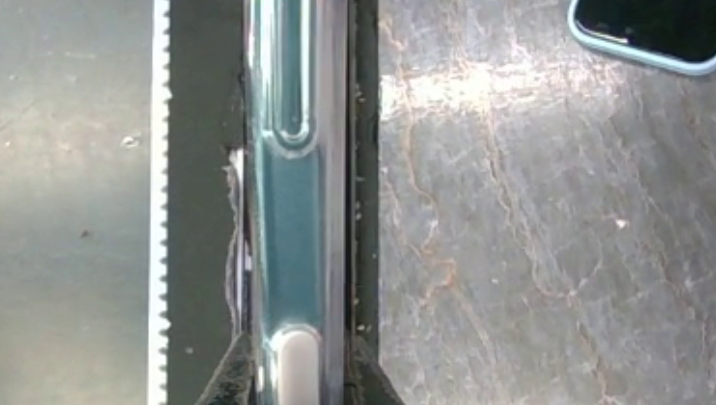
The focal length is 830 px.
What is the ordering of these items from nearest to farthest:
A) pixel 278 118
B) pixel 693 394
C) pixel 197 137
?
pixel 278 118 < pixel 693 394 < pixel 197 137

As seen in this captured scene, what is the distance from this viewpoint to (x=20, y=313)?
0.54 m

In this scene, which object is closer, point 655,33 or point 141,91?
point 655,33

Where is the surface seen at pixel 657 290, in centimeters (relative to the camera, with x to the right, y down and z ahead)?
(14.0, 4.2, 39.5)

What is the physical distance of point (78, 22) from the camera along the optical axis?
0.55 m

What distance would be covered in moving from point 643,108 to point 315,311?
34.6 centimetres

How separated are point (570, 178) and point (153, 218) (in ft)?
0.82

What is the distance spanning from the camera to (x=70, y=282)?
52.9 cm

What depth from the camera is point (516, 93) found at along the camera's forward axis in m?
0.43

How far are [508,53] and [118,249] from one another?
0.866ft

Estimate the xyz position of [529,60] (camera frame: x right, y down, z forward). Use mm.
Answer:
(86, -71, 430)

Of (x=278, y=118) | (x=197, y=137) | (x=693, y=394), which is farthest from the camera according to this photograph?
(x=197, y=137)

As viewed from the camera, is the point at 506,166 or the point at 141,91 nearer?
the point at 506,166

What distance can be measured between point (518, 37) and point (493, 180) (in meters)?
0.07

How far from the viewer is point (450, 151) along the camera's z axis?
44.1cm

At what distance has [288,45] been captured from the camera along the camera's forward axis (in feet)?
0.28

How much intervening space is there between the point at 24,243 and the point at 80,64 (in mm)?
126

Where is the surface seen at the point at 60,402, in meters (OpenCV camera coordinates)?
(-0.193, 0.130, 0.524)

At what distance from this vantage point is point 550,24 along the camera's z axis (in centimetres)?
42.8

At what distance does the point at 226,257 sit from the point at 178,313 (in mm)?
48

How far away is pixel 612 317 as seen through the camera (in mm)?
401

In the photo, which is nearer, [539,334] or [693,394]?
[693,394]

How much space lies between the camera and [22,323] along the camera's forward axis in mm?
542
